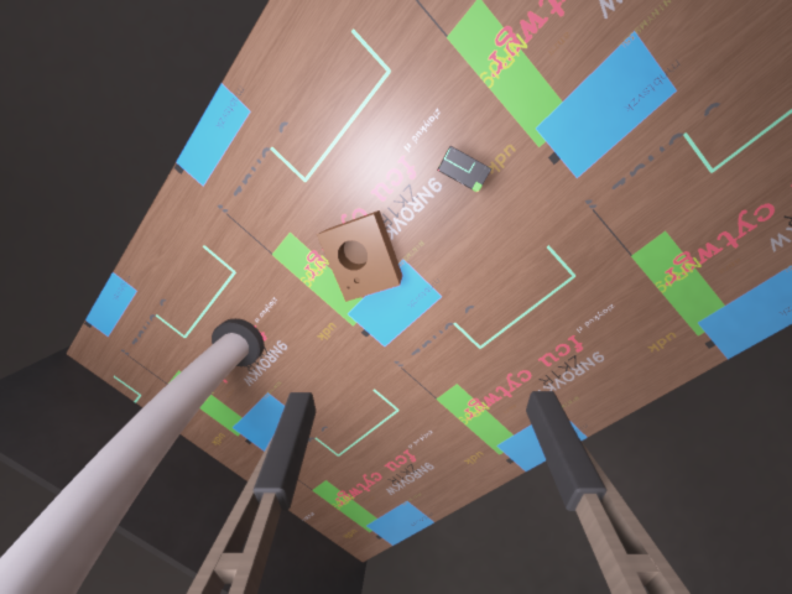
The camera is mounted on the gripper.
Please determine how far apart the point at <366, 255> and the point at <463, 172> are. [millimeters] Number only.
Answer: 191
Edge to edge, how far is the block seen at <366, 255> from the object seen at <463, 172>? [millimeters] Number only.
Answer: 98
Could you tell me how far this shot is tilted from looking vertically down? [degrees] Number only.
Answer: 23
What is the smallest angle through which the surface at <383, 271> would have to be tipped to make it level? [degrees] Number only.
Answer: 0
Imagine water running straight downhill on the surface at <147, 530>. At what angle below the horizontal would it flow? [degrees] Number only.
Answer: 90
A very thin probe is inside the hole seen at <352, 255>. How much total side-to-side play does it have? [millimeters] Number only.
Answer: 44
